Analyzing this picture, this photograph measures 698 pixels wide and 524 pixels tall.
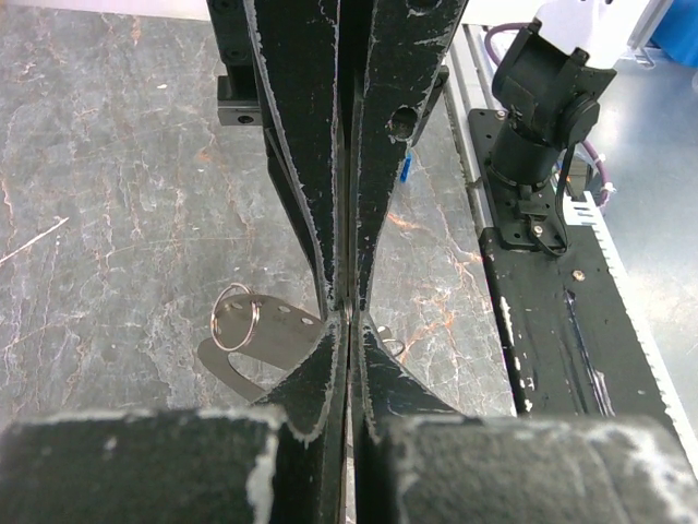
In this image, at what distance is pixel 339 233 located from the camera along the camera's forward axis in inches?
5.62

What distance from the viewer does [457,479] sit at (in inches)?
1.20

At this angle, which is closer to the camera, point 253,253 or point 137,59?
point 253,253

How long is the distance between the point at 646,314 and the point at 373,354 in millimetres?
393

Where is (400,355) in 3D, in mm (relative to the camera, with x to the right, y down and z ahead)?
(40, 72, 365)

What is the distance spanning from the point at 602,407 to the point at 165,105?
50.5 cm

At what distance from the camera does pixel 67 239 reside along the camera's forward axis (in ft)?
1.308

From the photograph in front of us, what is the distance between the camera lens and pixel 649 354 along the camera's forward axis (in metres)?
0.384

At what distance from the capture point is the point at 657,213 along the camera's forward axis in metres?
0.482

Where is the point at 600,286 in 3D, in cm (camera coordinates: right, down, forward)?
(22.6, 2.2, 41.9)

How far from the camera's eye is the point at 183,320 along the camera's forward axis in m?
0.366

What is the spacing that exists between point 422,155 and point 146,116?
0.294m

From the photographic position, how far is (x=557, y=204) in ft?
1.488

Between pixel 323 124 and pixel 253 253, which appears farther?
pixel 253 253

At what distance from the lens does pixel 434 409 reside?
0.073m

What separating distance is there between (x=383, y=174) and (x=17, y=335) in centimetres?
33.9

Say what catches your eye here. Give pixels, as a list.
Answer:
- round wire split ring (236, 317)
- flat grey metal keyring (268, 338)

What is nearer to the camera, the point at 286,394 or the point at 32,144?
the point at 286,394
